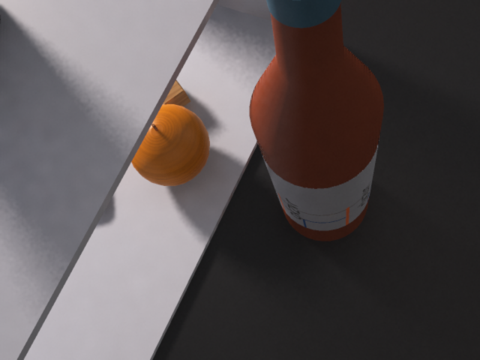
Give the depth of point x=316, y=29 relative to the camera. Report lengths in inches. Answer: 8.3 inches
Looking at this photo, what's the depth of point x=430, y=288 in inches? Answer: 17.2 inches
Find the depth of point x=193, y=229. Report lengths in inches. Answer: 19.0 inches
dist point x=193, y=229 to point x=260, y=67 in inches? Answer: 6.8 inches
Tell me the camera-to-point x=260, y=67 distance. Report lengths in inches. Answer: 20.6 inches
